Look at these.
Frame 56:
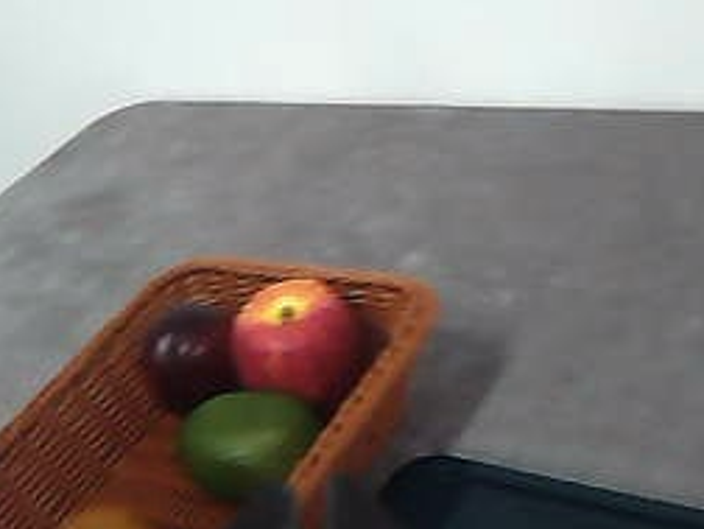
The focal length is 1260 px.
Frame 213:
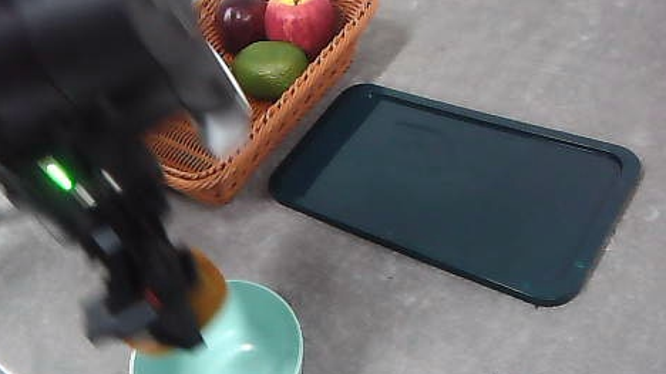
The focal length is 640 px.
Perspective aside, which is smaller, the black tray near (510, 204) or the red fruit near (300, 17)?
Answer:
the red fruit
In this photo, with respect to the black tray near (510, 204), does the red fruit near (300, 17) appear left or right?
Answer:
left
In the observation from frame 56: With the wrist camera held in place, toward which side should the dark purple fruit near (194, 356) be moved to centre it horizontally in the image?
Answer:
right
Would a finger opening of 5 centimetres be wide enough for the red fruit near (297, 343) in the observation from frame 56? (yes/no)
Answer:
no
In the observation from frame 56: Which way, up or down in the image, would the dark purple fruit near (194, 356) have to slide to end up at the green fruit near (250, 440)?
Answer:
down
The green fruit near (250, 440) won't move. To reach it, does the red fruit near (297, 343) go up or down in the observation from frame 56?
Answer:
down
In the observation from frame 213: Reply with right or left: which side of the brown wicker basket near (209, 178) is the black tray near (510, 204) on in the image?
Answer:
right
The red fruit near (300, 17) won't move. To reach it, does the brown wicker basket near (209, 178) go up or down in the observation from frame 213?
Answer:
up
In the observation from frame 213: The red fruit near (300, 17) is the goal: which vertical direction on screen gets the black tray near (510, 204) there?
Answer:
up
